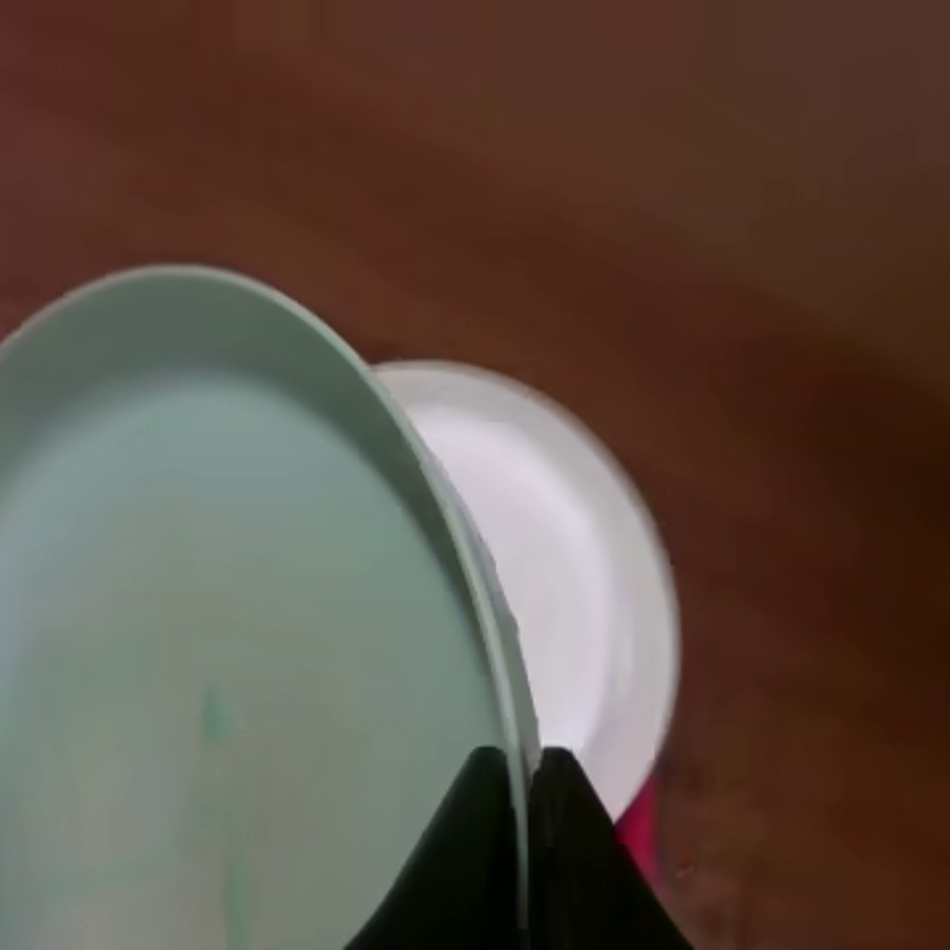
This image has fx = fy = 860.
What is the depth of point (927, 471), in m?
0.591
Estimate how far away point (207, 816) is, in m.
0.131
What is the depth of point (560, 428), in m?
0.346
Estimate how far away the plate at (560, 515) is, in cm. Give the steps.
True span ≈ 16.0 cm
Edges: (480, 370), (654, 760)
Span in pixels = √((654 − 480)² + (760 − 370)²) = 427 px
Depth = focal length × true span ÷ span in pixels = 860 × 16.0 ÷ 427 = 32.2 cm
